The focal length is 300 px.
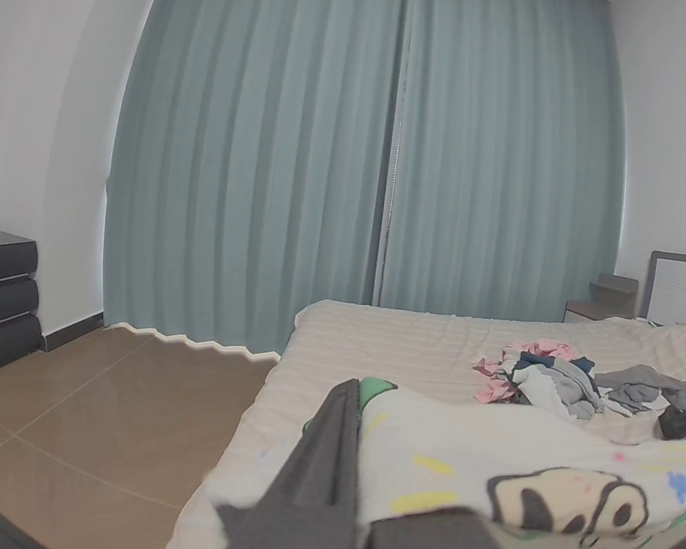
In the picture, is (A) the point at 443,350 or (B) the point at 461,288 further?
(B) the point at 461,288

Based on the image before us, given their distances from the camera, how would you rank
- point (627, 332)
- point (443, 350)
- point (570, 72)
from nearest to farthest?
1. point (443, 350)
2. point (627, 332)
3. point (570, 72)

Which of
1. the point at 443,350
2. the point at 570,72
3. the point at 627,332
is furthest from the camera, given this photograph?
the point at 570,72

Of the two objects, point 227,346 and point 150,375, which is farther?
point 227,346

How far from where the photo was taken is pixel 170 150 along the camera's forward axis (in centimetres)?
147.6

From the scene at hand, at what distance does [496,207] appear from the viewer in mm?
1578

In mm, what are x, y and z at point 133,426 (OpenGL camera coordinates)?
(-778, -593, -970)

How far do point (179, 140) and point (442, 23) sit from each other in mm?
1683

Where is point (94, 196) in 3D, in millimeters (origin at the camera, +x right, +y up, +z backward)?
(-1400, 383, -1387)

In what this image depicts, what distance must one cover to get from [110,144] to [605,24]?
3579 mm

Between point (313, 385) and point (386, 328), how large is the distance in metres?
0.52

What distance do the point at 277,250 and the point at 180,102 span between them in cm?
101.9

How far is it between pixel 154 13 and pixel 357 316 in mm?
2156

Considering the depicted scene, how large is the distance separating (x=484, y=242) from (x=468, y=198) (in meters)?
0.27

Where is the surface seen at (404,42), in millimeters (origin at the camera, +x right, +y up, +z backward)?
(333, 1283, -1363)

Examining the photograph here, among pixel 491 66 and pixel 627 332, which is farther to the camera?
pixel 491 66

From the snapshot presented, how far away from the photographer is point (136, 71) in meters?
1.35

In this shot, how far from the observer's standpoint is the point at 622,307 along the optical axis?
1.52m

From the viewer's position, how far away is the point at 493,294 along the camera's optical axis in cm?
167.2

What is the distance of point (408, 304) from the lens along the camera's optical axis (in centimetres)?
166.9

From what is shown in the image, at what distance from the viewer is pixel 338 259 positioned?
161.3 cm

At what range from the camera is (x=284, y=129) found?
58.22 inches

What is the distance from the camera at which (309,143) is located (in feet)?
4.89
